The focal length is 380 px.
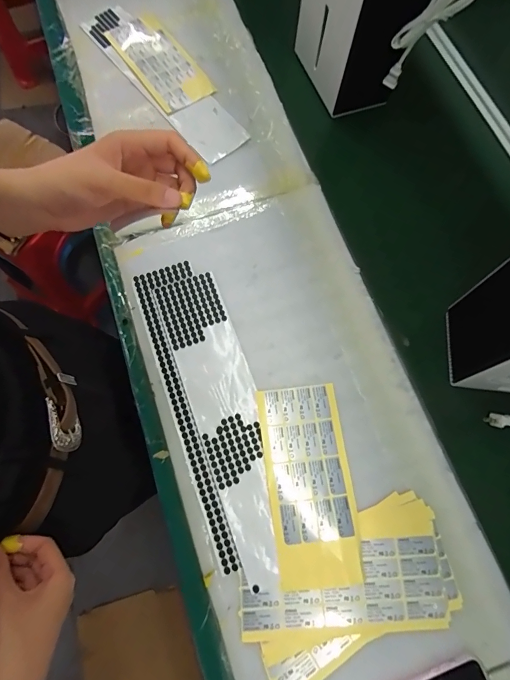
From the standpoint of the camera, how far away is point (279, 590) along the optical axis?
52.2 centimetres

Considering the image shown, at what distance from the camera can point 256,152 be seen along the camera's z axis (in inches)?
29.57

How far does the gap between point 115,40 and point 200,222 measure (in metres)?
0.496

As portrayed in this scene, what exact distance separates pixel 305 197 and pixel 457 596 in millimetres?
670

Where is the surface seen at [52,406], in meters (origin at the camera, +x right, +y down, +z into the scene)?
(-0.208, 0.068, 0.389)

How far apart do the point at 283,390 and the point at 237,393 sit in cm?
7.4

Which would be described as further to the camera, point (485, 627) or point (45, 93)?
point (45, 93)

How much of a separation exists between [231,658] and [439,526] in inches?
13.29

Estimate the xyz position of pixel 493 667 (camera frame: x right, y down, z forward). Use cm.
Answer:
(31.3, 42.9, 49.8)

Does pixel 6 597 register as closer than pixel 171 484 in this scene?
Yes

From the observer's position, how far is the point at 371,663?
1.661ft

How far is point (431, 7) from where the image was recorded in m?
0.614

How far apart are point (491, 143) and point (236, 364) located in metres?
0.708

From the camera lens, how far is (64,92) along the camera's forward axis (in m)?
0.815

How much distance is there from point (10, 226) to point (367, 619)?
0.630 metres

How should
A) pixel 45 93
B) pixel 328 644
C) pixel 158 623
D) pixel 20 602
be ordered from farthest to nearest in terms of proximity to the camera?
1. pixel 45 93
2. pixel 158 623
3. pixel 328 644
4. pixel 20 602

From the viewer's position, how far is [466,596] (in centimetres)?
51.8

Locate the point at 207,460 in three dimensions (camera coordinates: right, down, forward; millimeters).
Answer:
(-71, 183, 575)

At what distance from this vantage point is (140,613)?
3.736ft

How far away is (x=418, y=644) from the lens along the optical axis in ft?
1.666

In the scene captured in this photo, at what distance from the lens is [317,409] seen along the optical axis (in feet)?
1.982

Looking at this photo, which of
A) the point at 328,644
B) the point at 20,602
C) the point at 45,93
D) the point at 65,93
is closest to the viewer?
the point at 20,602

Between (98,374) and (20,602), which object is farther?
(98,374)
